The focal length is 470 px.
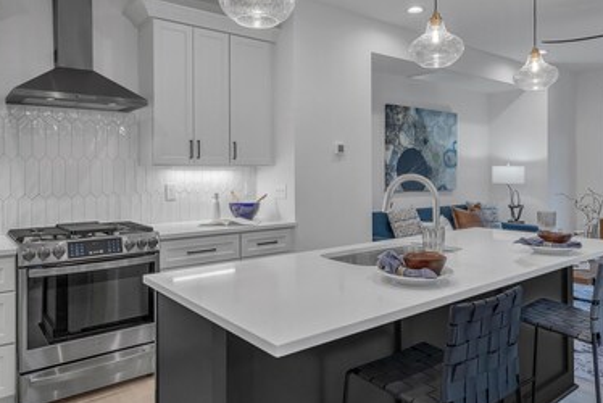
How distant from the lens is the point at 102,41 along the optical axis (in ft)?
11.7

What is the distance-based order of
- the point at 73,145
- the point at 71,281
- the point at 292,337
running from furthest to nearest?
the point at 73,145 → the point at 71,281 → the point at 292,337

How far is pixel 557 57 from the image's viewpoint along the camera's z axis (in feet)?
19.3

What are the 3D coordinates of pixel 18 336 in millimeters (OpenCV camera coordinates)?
(-1595, 754, 2826)

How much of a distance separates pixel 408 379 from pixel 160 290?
947mm

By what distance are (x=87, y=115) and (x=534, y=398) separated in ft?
11.3

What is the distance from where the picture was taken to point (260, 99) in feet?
13.3

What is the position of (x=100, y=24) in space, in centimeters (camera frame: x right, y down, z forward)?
(-149, -133, 355)

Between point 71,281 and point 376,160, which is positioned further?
point 376,160

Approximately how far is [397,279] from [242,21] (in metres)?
1.24

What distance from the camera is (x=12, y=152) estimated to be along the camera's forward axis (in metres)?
3.28

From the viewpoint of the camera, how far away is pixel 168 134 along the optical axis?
3571 mm

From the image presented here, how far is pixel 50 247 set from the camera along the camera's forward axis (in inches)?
112

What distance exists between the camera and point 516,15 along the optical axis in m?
4.35

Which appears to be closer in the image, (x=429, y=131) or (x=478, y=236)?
(x=478, y=236)

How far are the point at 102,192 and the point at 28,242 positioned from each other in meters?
0.88

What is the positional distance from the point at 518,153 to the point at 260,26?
18.5 feet

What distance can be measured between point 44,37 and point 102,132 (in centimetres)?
74

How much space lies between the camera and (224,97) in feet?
12.6

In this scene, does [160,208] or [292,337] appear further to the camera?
[160,208]

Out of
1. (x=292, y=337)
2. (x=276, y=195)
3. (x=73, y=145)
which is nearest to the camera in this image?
(x=292, y=337)

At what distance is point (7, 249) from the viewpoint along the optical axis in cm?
280

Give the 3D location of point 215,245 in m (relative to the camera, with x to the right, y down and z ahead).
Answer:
(-0.62, 0.32, 3.54)
